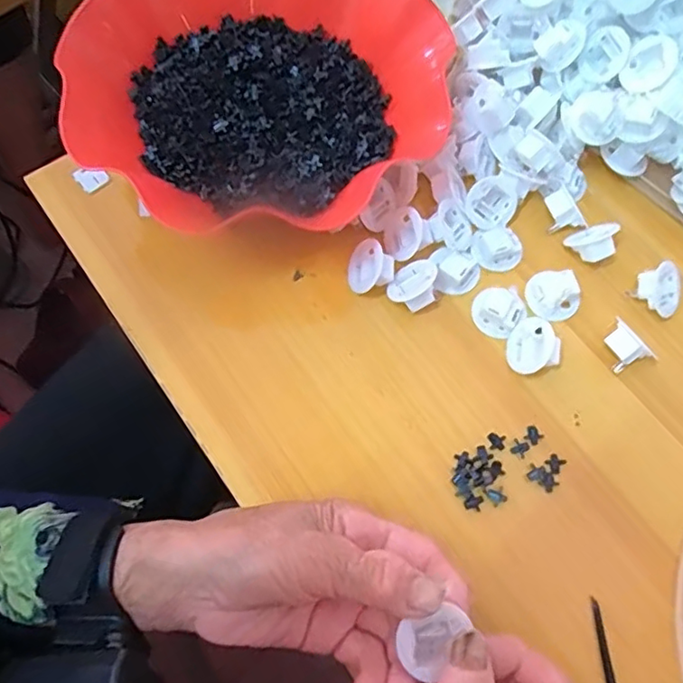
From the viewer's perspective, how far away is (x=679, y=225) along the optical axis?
37.4 cm

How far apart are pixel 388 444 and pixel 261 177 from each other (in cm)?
18.1

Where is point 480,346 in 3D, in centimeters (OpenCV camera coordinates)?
(8.2, 0.3, 35.2)

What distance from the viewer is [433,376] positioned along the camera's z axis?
1.138 feet

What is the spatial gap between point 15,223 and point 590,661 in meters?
0.833

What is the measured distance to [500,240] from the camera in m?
0.359

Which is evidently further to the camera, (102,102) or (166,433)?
(166,433)

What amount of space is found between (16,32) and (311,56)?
36.1 centimetres

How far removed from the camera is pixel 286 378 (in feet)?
1.148

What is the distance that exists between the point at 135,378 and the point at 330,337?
140 millimetres

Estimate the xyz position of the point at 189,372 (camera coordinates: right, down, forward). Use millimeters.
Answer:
(-89, 18, 347)

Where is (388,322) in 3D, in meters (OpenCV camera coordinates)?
(0.028, -0.012, 0.358)

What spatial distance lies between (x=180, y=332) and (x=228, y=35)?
0.192m

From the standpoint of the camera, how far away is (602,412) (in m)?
0.341

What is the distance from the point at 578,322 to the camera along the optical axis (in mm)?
359

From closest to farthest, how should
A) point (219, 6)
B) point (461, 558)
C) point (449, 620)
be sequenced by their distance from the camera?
point (449, 620)
point (461, 558)
point (219, 6)

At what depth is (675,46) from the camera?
344 millimetres

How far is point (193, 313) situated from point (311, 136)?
0.136 meters

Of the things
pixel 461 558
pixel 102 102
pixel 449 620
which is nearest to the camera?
pixel 449 620

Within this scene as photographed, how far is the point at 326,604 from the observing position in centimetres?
27.6

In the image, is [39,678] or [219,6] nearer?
[39,678]

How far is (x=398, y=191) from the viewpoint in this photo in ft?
1.226

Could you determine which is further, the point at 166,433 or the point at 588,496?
the point at 166,433
